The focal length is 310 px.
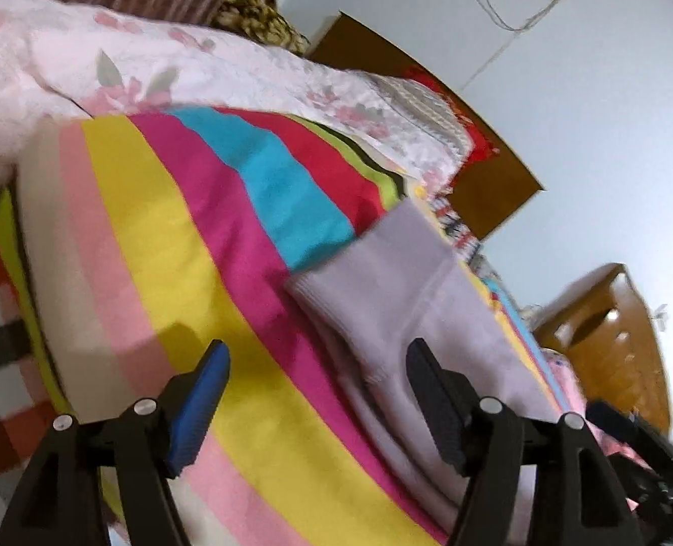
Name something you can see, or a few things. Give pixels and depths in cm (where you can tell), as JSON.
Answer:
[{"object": "rainbow-striped blanket", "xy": [159, 258], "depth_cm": 13.6}, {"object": "pink floral quilt", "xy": [68, 66]}, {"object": "wooden headboard", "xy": [482, 177], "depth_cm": 134.7}, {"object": "lilac pants", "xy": [401, 298], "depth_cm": 18.2}]

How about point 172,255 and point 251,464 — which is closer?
point 251,464

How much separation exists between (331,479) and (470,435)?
8.3cm

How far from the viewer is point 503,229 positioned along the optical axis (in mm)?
1403

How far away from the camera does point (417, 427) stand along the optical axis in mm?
141

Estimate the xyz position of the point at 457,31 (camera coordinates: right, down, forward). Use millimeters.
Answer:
(647, -1228, 1155)

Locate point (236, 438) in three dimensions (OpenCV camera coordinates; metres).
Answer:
(-0.041, 0.071, 0.114)

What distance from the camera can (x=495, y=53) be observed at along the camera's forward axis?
3.668 ft

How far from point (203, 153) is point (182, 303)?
4.54 inches

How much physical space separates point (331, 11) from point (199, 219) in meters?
1.956

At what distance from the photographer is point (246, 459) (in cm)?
11.1

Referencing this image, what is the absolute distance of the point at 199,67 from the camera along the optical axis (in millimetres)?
357

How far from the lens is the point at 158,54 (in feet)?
1.021

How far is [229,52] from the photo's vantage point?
63.9 centimetres

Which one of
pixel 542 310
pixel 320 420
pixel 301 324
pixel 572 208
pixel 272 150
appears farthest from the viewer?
pixel 542 310

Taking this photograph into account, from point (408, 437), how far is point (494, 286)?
0.422 m

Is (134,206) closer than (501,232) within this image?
Yes

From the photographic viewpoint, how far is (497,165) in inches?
50.88
